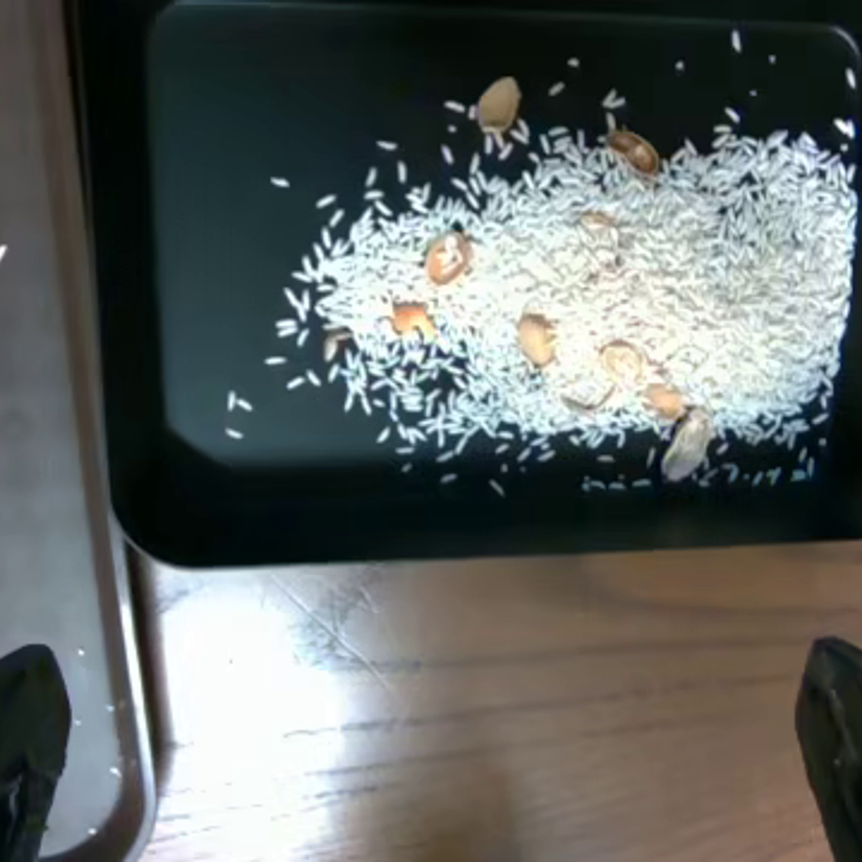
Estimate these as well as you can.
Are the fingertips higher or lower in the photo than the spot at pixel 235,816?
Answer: higher
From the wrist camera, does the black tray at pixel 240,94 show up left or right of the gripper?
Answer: left
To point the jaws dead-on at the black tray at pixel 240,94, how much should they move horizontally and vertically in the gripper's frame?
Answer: left: 5.9 centimeters, up: 6.5 centimeters
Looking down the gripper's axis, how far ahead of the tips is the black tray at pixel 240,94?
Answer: 20.4 centimeters
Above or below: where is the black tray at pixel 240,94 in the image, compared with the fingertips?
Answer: above
